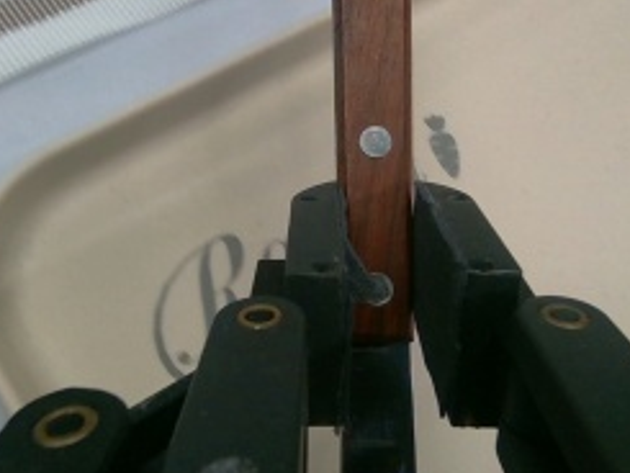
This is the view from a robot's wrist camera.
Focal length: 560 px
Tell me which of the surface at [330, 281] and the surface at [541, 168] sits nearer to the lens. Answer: surface at [330, 281]
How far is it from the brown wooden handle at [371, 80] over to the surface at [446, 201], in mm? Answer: 24
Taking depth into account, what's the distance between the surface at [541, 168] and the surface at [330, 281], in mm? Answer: 116
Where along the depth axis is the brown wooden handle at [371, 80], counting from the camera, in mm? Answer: 93
